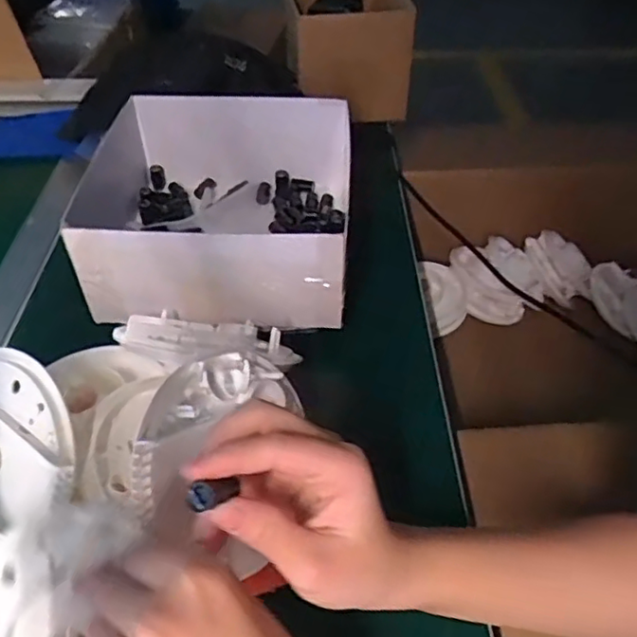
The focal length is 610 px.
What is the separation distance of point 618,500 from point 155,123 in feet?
1.748

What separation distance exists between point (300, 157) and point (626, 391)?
1.918ft

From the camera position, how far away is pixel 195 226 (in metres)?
0.543

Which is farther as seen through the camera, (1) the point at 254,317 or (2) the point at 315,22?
(2) the point at 315,22

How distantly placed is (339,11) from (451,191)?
35.0cm

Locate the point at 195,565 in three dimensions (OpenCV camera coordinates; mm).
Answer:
(-46, 92, 226)

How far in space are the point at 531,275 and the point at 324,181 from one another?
0.427 m

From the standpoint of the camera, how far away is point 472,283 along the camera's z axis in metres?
0.884

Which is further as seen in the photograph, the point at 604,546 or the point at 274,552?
the point at 604,546

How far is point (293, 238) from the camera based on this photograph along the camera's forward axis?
416mm

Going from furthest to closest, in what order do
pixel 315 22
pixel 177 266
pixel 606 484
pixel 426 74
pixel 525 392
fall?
pixel 426 74
pixel 525 392
pixel 315 22
pixel 606 484
pixel 177 266

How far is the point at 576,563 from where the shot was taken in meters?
0.314

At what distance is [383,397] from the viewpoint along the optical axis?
19.58 inches

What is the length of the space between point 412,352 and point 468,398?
1.421ft

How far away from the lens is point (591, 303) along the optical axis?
896 millimetres

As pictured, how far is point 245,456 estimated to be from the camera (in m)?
0.239

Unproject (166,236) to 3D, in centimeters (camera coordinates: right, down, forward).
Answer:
(-10.3, -5.6, 41.3)

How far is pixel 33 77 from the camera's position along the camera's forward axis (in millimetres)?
851

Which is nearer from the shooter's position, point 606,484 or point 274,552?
point 274,552

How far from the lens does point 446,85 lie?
1.002m

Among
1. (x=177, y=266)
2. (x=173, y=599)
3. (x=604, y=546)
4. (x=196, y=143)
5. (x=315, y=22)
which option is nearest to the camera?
(x=173, y=599)

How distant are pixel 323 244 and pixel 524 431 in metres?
0.273

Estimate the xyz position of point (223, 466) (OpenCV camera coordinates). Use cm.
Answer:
(-3.7, 5.7, 23.6)
